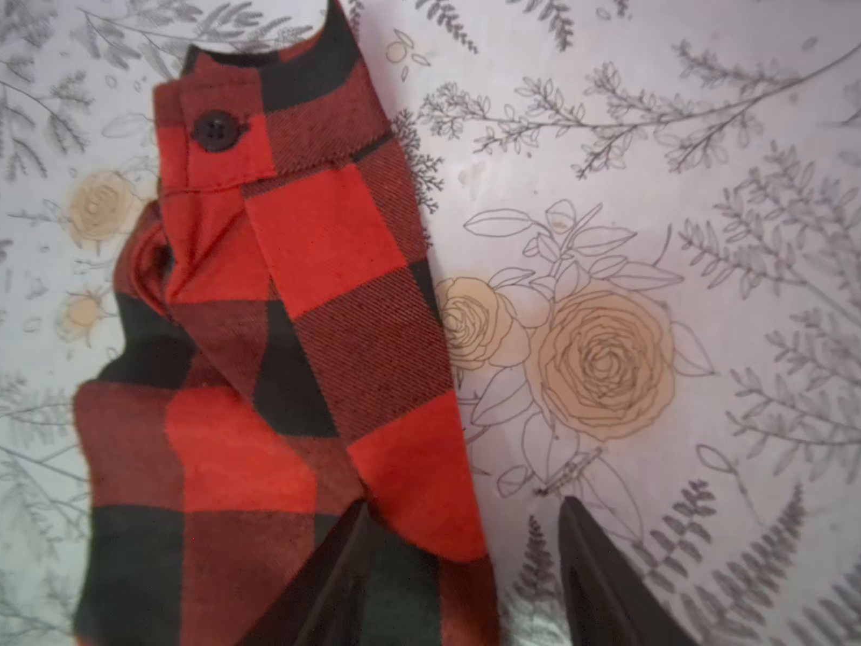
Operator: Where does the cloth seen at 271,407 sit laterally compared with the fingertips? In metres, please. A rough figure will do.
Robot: 0.05 metres left, approximately.
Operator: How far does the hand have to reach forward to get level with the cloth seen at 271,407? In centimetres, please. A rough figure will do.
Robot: 2 centimetres more.
